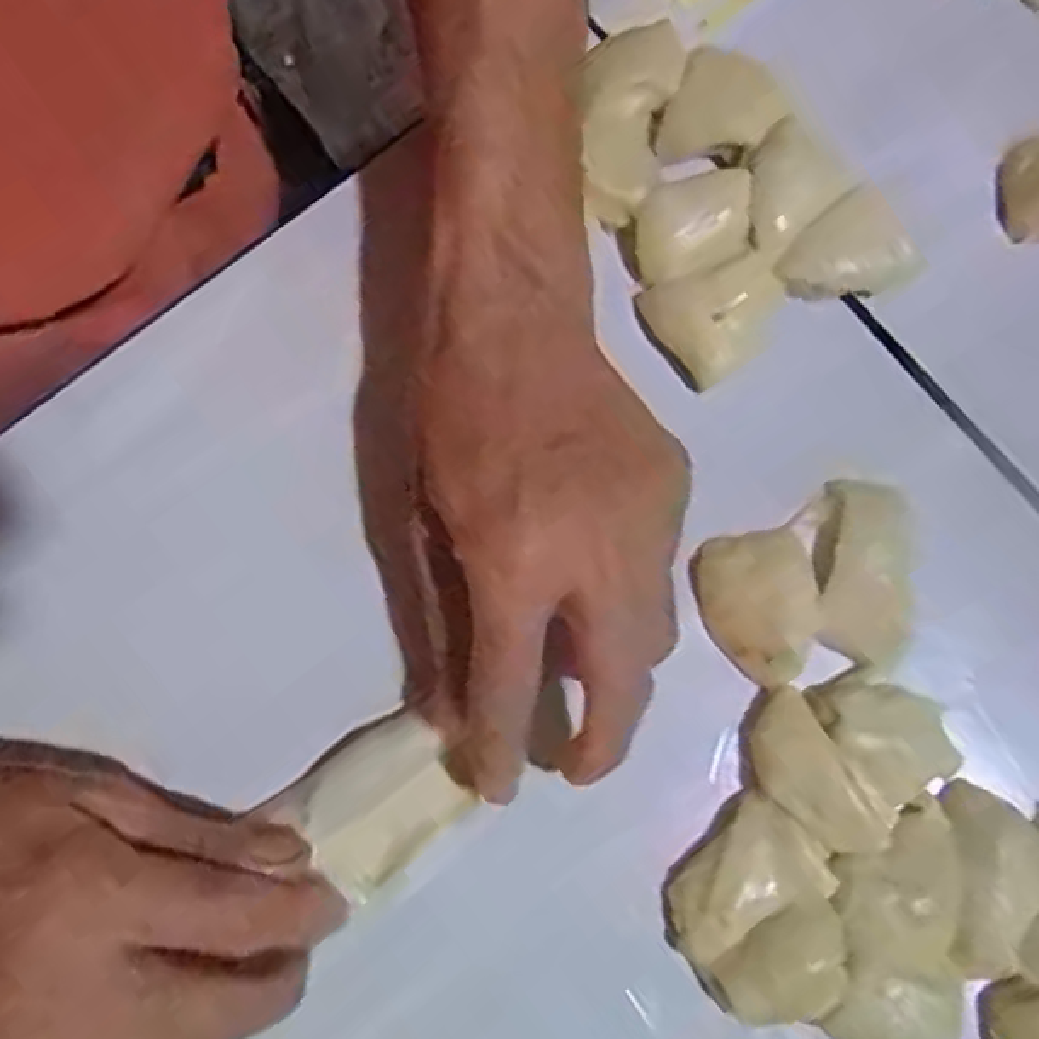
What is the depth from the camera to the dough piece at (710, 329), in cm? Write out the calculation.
Opposite edges: (650, 337), (785, 287)
True size parallel to the image plane ~ 5.0 cm
Size in the image = sqrt((785 - 650)**2 + (337 - 287)**2) = 144 px
Focal length ~ 980 px
Depth = focal length * true size / size in the image = 980 * 5.0 / 144 = 34.0 cm
